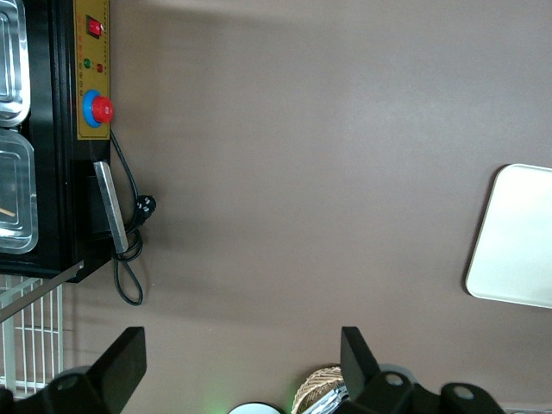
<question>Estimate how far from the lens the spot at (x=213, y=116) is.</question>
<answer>23.2 in</answer>
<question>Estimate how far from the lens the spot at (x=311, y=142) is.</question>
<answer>23.4 in</answer>
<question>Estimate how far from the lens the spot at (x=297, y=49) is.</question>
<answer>22.1 in</answer>
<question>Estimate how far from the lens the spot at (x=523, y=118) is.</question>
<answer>22.5 in</answer>
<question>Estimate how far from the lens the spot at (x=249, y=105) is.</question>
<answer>23.0 in</answer>
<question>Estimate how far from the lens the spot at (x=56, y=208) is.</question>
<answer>18.5 in</answer>
